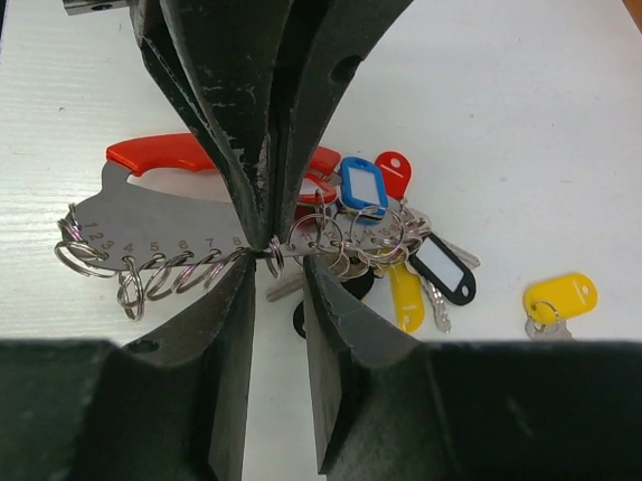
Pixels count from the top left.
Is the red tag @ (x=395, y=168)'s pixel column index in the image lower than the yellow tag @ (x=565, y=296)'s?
Yes.
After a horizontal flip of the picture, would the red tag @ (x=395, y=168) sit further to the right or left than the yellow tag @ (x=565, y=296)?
Right.
